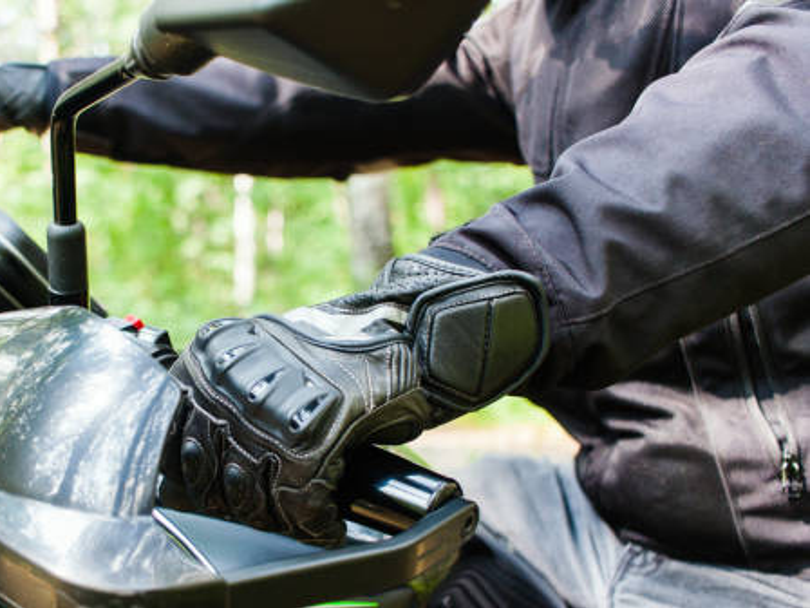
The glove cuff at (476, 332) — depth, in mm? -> The distance from the camera to the glove cuff at (476, 332) is 799 millimetres.
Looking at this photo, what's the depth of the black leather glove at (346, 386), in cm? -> The black leather glove at (346, 386) lies at roughly 76.6 centimetres from the camera.
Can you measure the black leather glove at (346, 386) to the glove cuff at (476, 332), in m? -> A string stretched from the black leather glove at (346, 386) to the glove cuff at (476, 332) would measure 0.092 metres.
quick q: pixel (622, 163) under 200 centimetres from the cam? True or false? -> True.
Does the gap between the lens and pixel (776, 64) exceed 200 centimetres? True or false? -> False.
